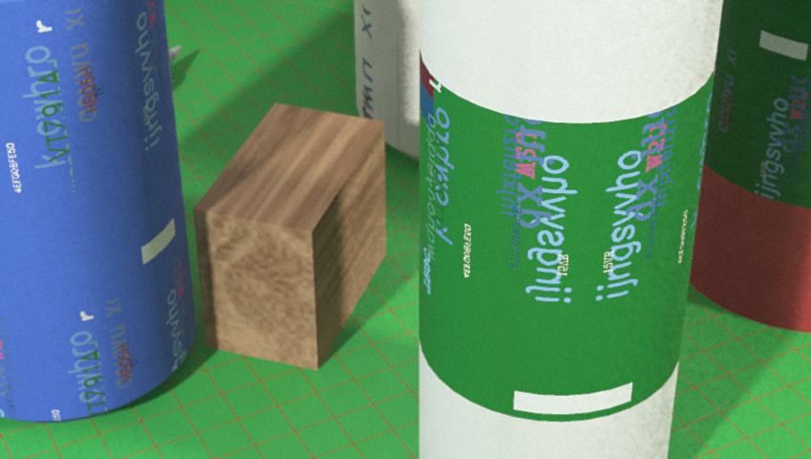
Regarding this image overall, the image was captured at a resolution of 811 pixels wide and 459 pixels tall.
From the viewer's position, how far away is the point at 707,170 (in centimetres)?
42.9

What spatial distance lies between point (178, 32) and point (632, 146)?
11.94 inches

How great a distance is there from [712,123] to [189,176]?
0.168 meters

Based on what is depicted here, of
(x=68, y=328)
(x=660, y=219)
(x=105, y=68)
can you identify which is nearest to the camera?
(x=660, y=219)

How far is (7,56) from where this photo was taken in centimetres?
33.9

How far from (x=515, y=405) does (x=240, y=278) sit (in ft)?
0.322

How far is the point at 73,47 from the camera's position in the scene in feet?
1.127

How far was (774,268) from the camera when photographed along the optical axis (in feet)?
1.397

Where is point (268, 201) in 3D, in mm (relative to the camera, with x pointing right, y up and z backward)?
(-35, 7, -407)

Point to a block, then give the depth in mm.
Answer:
(292, 234), 398 mm

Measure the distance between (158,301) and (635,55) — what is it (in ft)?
0.500

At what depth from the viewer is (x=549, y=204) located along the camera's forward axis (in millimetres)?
313

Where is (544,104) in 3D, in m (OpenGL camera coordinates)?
(0.026, 0.023, -0.301)

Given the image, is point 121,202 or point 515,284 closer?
point 515,284

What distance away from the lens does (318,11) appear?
23.23 inches

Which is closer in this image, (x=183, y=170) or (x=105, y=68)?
(x=105, y=68)

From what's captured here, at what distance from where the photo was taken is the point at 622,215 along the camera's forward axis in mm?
316

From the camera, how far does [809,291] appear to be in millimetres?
426
